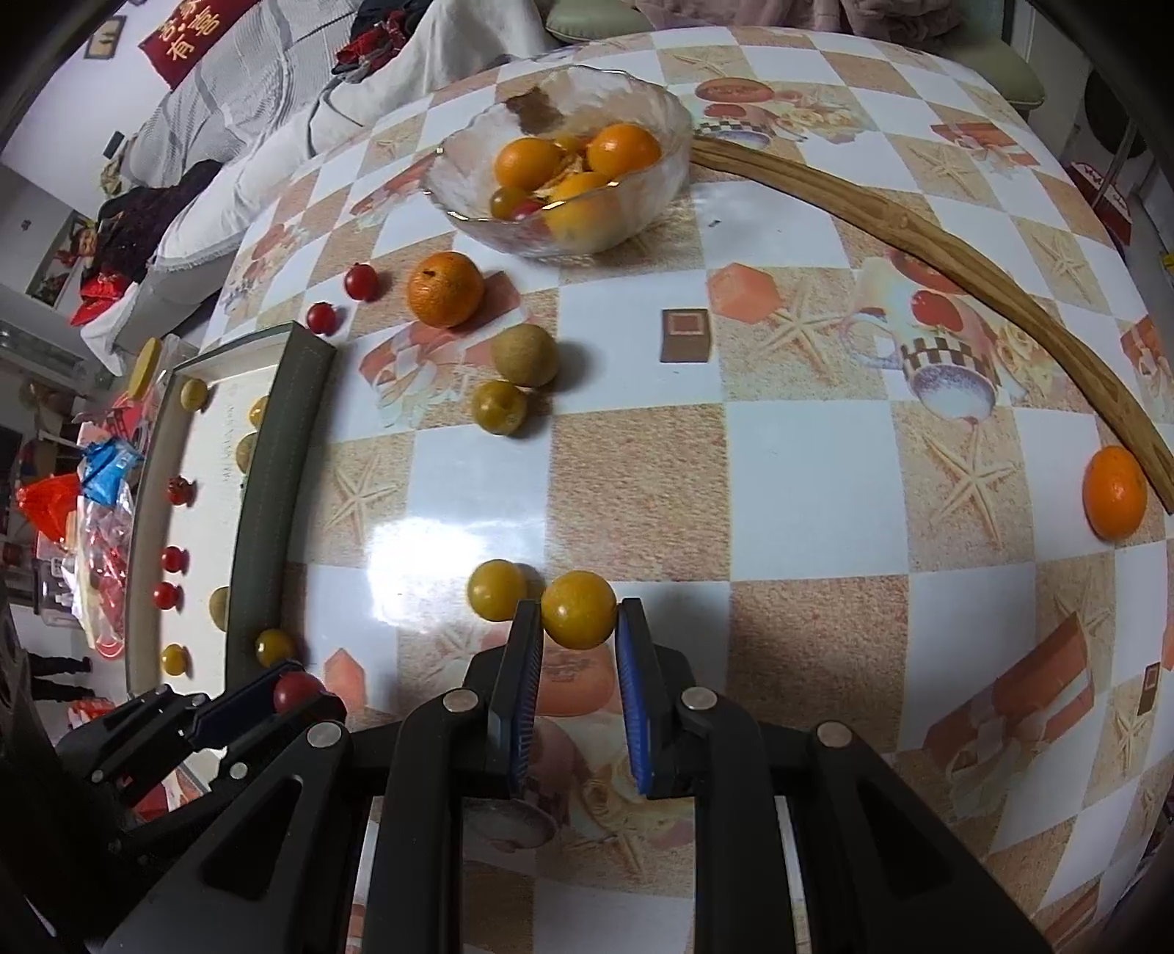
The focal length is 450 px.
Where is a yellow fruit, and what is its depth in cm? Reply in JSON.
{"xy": [580, 601], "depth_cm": 11.3}
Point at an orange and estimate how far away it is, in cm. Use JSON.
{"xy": [446, 286], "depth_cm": 17.5}
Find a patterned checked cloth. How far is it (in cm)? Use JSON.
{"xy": [890, 568], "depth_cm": 12.6}
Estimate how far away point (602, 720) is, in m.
0.145
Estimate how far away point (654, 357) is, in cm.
16.7
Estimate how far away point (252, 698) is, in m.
0.127
